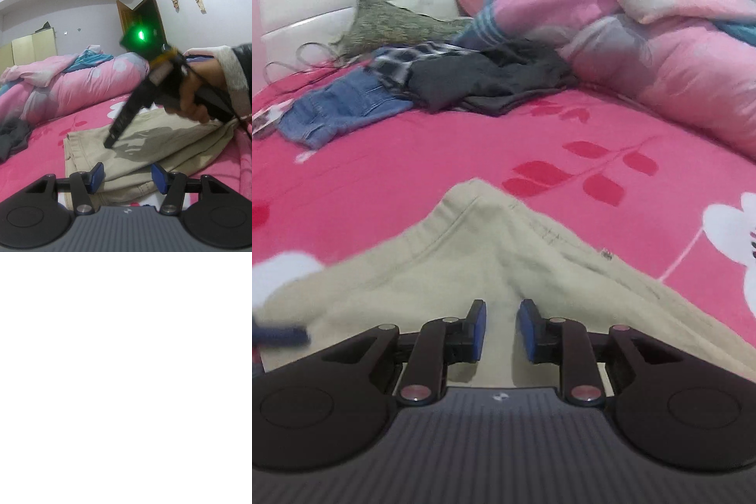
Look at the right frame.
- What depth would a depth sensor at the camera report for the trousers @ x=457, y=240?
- About 16 cm.
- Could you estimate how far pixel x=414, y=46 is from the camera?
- About 45 cm.
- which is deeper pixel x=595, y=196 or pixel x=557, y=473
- Pixel x=595, y=196.
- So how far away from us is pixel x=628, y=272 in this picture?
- About 16 cm.
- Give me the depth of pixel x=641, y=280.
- About 16 cm.
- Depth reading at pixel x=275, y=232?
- About 21 cm.
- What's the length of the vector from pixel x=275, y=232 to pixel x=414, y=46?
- About 46 cm.
